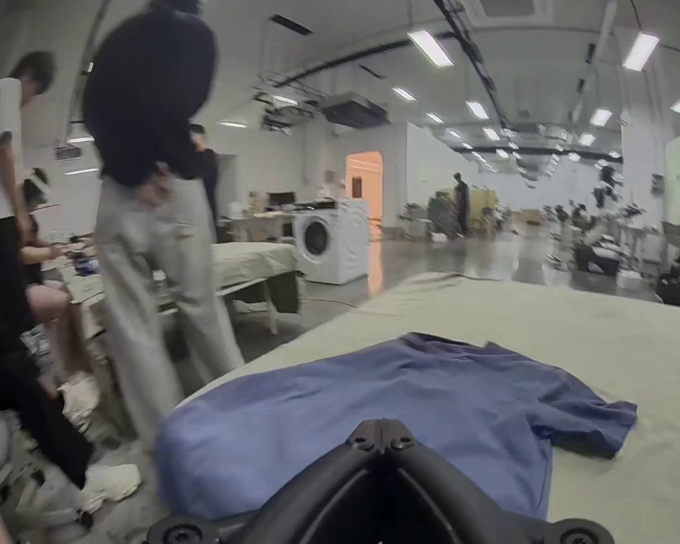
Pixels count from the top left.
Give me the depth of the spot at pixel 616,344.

0.45 m.

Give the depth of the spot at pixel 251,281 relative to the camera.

1.41 m.

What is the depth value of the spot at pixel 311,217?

2.89 m.

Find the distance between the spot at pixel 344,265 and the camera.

2.86 m.

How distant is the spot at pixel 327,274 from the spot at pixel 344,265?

0.19 m.

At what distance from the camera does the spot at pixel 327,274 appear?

2.90 m.

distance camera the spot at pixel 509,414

0.30 m.

